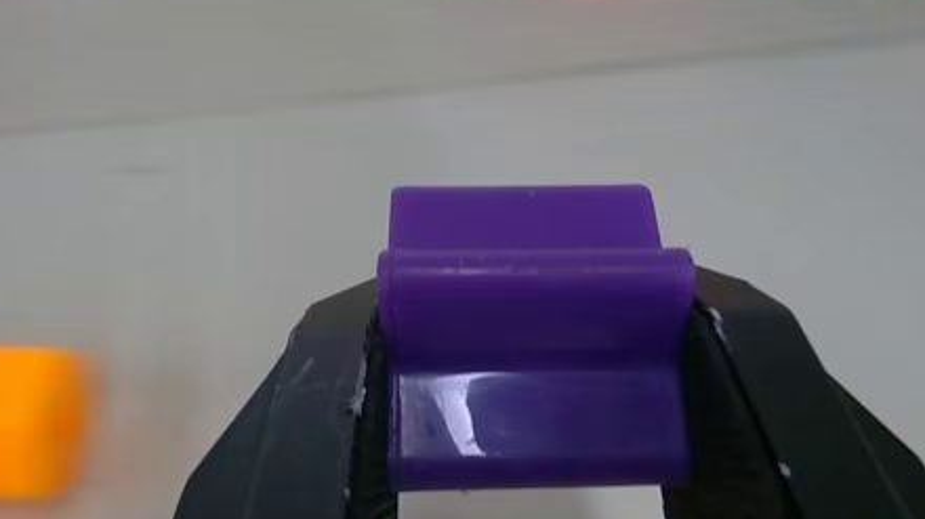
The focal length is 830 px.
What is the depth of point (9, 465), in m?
0.15
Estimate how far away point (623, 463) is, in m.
0.08
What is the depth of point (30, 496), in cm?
15.5
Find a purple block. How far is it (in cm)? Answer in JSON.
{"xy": [532, 301], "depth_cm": 7.7}
